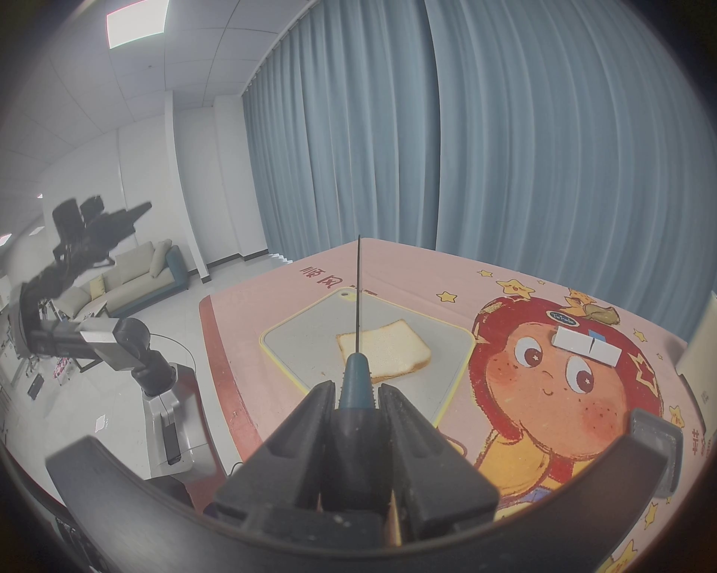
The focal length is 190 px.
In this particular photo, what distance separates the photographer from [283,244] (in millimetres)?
2581

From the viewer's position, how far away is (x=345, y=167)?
1.300m

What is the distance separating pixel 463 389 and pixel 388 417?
15.5 centimetres

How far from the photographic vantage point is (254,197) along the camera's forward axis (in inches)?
109.98

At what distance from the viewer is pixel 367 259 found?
20.58 inches

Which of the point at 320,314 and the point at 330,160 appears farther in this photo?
the point at 330,160

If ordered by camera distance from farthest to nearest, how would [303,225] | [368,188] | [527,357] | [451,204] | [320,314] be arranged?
1. [303,225]
2. [368,188]
3. [451,204]
4. [320,314]
5. [527,357]

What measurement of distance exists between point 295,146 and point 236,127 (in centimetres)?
188.8

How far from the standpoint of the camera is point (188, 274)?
98.23 inches

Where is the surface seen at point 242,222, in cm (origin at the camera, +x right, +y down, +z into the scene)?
(-191.7, -106.3, 283.9)

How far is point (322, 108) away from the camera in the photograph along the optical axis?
1.174 meters

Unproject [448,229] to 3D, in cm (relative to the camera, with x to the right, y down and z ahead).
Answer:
(46.2, -29.0, 92.6)

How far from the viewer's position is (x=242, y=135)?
7.601 feet

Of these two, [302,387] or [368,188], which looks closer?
[302,387]

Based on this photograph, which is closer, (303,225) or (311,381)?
(311,381)

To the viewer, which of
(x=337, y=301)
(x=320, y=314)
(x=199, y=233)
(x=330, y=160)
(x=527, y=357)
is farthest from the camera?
(x=199, y=233)

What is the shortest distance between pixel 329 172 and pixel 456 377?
164.5 cm

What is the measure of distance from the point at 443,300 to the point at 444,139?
85.5 centimetres

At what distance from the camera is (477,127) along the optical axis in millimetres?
628

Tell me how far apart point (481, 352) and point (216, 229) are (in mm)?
3692

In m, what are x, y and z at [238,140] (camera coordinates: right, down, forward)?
(-1.906, -2.324, 2.323)

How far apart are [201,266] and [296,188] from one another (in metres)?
1.803

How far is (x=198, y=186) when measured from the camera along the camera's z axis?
7.583 ft
